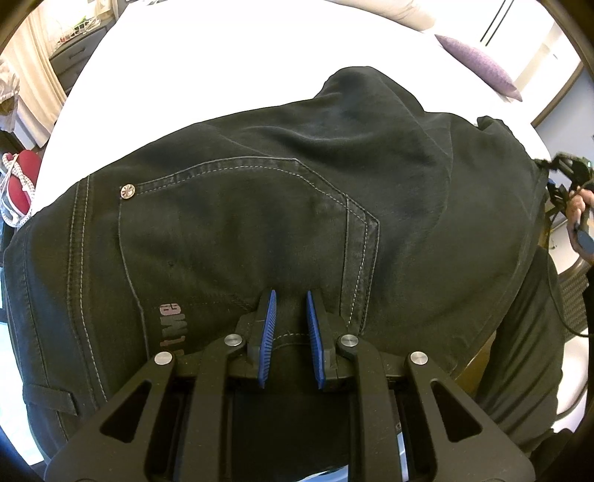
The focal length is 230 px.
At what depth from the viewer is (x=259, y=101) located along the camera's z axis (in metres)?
0.223

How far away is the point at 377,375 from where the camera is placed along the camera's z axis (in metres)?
0.058

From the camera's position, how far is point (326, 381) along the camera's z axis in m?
0.064

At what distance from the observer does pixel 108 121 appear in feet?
0.619

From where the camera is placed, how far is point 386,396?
49 millimetres

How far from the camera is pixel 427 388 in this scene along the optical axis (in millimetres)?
49

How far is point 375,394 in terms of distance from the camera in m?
0.050

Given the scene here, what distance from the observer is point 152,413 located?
0.128 feet

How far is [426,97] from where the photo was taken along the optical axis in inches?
11.02
